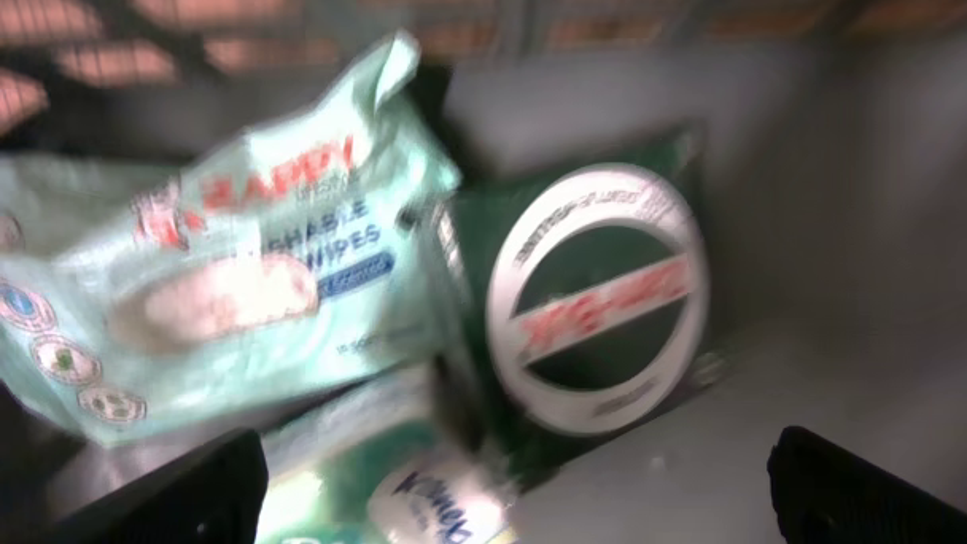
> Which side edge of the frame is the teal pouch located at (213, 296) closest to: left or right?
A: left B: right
A
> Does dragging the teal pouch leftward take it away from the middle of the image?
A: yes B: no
A
